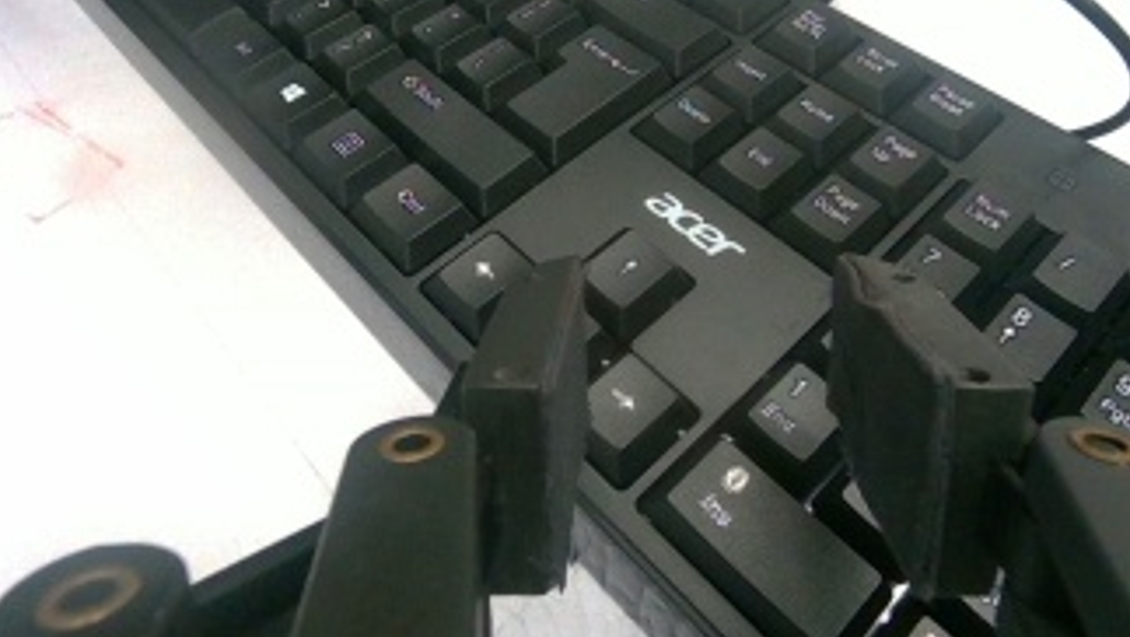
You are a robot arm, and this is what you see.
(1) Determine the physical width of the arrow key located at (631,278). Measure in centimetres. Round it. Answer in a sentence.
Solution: For the arrow key located at (631,278), the width is 2cm.
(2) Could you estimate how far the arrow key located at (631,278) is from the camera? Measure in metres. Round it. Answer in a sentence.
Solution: The camera is separated from the arrow key located at (631,278) by 0.14m.
